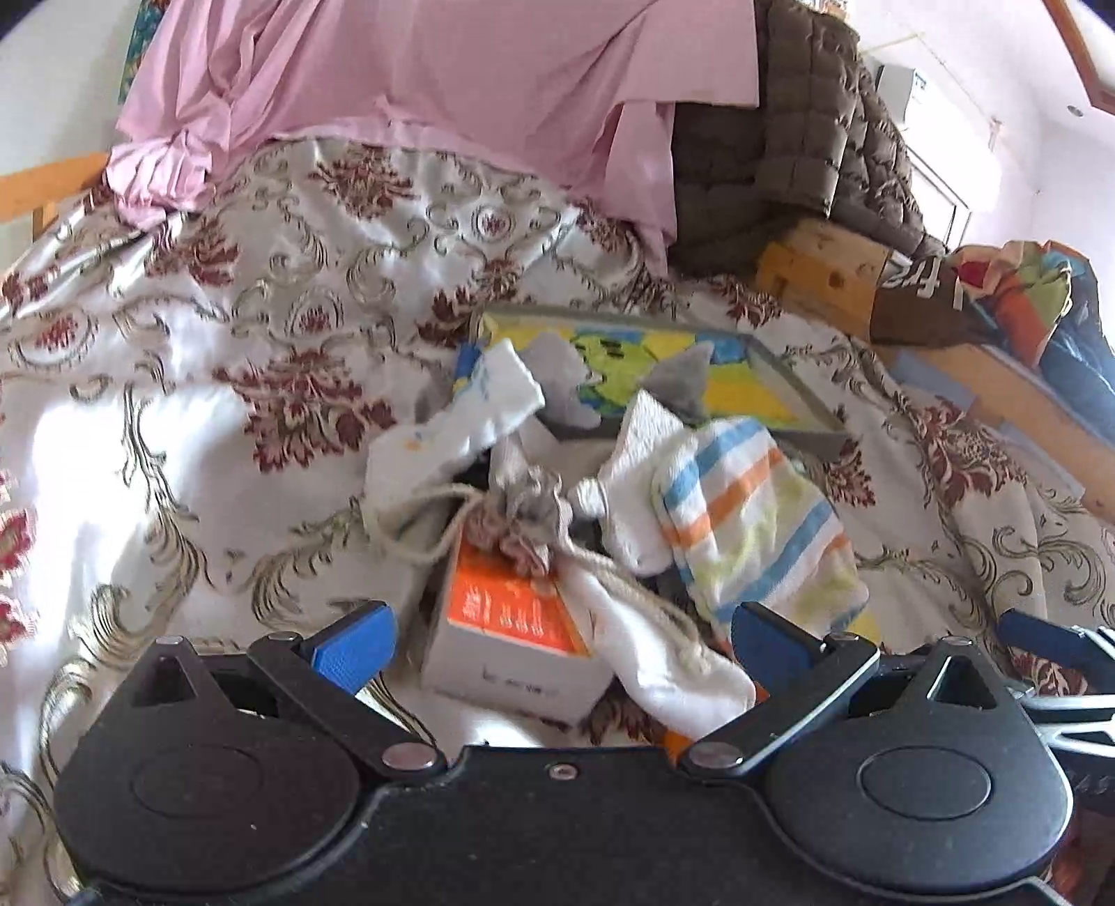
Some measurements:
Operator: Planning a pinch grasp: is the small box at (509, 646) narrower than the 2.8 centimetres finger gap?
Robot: No.
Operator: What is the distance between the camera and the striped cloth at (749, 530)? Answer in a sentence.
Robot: The striped cloth at (749, 530) is at a depth of 26.1 centimetres.
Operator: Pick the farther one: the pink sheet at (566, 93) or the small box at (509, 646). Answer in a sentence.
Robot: Of the pair the pink sheet at (566, 93) and the small box at (509, 646), the one farther out is the pink sheet.
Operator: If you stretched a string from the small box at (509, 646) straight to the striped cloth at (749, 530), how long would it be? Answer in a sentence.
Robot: Taking depth into account, the small box at (509, 646) and the striped cloth at (749, 530) are 14.0 centimetres apart.
